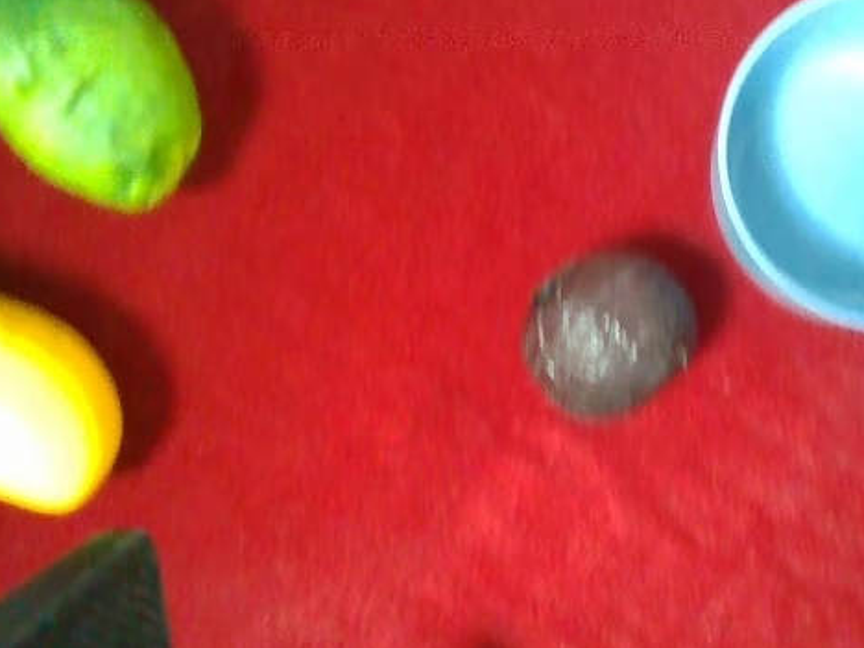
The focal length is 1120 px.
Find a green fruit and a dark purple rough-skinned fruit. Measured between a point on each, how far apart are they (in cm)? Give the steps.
Green fruit: at (95, 87), depth ≈ 35.4 cm
Dark purple rough-skinned fruit: at (612, 318), depth ≈ 35.7 cm
Difference across the image ≈ 17.7 cm
Depth difference = 35.7 - 35.4 = 0.3 cm
Total distance = √(difference across the image² + depth difference²) = √(17.7² + 0.3²) = 17.7 cm
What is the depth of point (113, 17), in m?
0.359
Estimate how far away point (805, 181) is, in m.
0.412
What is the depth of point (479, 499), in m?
0.407
